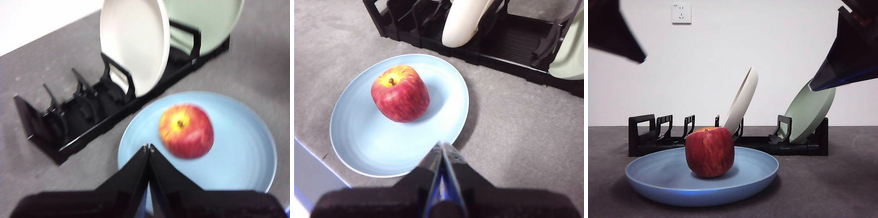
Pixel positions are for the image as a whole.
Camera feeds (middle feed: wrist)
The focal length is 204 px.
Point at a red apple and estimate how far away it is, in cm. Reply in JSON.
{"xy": [401, 93], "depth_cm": 24.0}
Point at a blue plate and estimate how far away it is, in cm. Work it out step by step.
Position in the image: (362, 136)
Opposite edges: (336, 155), (459, 73)
Span in pixels = sqrt((459 - 336)^2 + (155 - 73)^2) = 148 px
True span: about 19.5 cm
Depth = focal length * true span / span in pixels = 204 * 19.5 / 148 = 26.9 cm
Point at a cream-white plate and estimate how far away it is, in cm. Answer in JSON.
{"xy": [463, 21], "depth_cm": 23.2}
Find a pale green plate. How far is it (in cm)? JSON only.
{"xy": [568, 59], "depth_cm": 28.3}
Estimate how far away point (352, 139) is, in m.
0.286
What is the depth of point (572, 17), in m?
0.283
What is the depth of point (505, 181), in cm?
23.0
